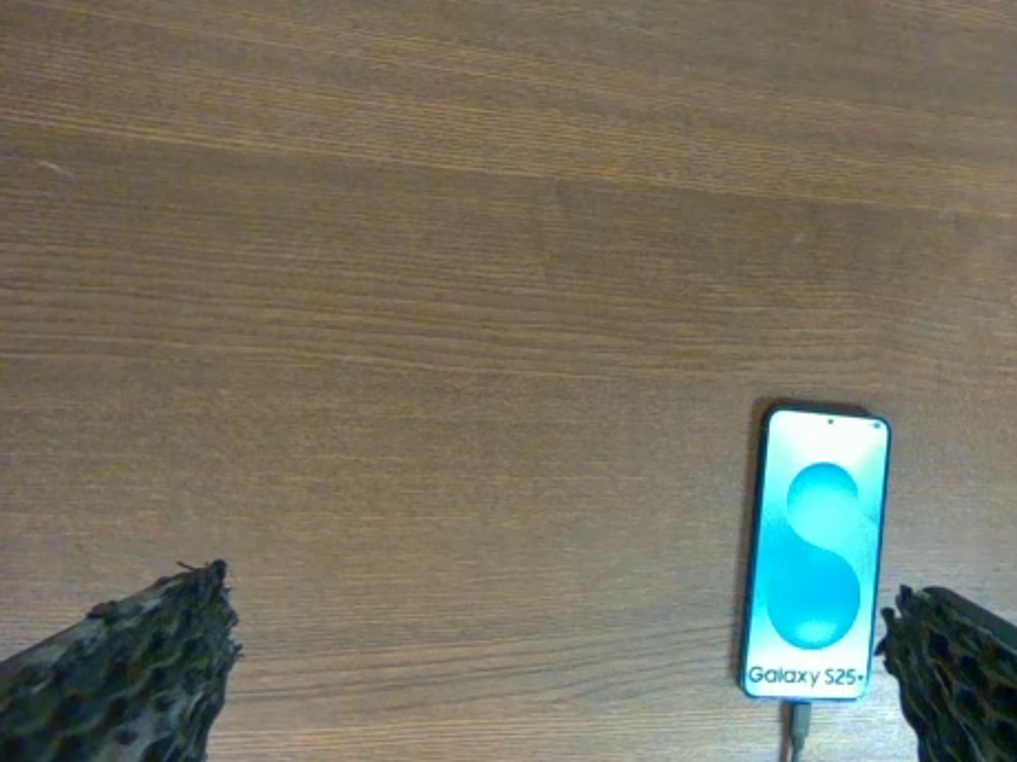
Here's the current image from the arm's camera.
**Question:** What length does the phone have? [mm]
**Answer:** 159 mm, roughly.

